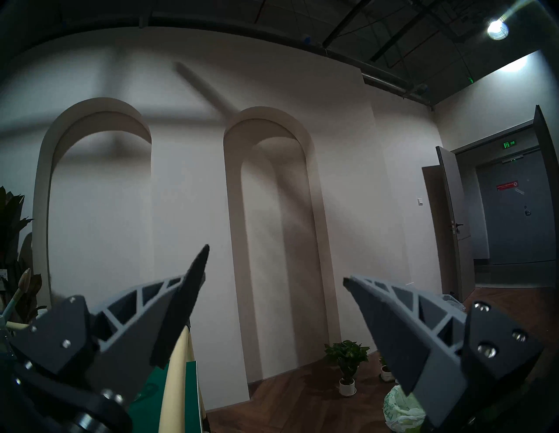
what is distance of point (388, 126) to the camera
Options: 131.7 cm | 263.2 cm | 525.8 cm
263.2 cm
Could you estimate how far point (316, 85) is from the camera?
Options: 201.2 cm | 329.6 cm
201.2 cm
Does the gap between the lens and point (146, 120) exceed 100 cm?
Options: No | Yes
Yes
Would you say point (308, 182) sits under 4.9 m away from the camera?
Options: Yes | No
Yes
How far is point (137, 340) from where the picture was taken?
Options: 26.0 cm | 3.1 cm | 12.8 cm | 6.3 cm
6.3 cm
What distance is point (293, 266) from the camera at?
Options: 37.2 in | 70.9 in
70.9 in
